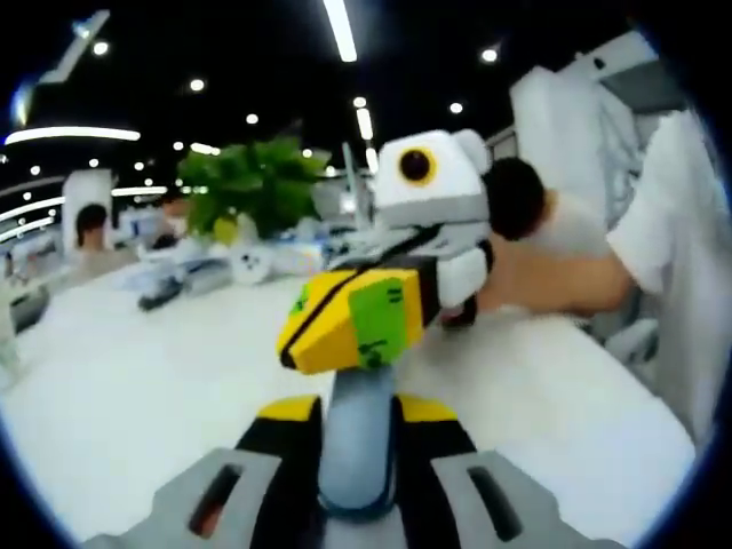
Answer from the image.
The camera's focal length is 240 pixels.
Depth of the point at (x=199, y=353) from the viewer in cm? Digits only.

16.7

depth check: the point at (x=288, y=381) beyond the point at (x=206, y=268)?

no

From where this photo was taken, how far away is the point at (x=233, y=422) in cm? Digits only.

10.5

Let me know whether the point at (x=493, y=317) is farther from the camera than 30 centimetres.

no

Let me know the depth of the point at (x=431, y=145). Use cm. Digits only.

13.7

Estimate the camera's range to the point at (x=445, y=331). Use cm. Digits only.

21.0

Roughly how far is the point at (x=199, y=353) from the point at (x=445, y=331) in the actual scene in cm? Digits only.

21.9

